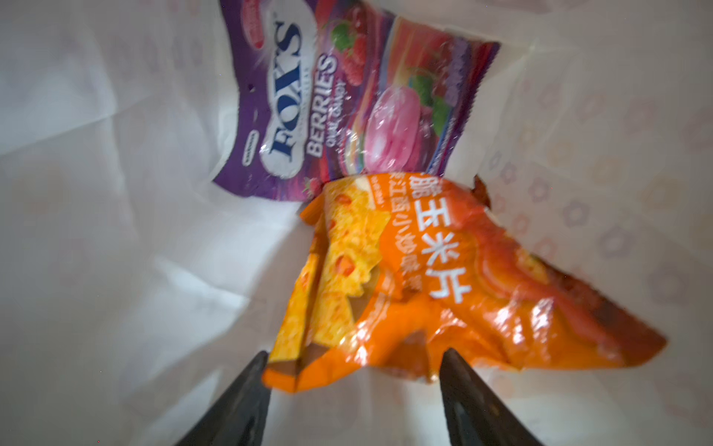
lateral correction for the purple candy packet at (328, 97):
left
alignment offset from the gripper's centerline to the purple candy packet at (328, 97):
1.5 cm to the left; 8.0 cm up
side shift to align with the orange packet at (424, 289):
3.3 cm to the right
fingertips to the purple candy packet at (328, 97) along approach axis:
11.4 cm
